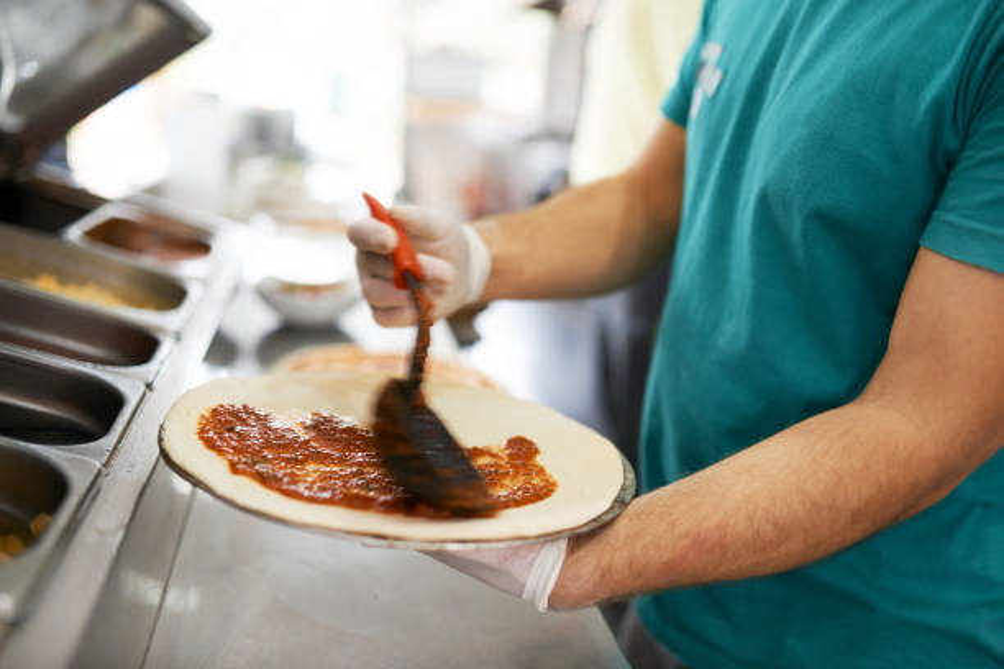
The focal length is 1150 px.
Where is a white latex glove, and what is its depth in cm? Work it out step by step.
Pixel: (435, 256)
Edges: (356, 261), (489, 266)
Apparent size = √((489 - 356)² + (266 - 261)²) = 133 px
True size ≈ 10.4 cm
Depth = focal length · true size / apparent size = 1150 · 10.4 / 133 = 89.9 cm
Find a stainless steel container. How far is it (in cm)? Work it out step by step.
Pixel: (148, 232)
Edges: (69, 225), (219, 245)
Apparent size = √((219 - 69)² + (245 - 225)²) = 151 px
True size ≈ 16.3 cm
Depth = focal length · true size / apparent size = 1150 · 16.3 / 151 = 124.1 cm
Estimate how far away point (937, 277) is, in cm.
74.6
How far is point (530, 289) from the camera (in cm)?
103.0
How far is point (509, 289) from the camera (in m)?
1.018
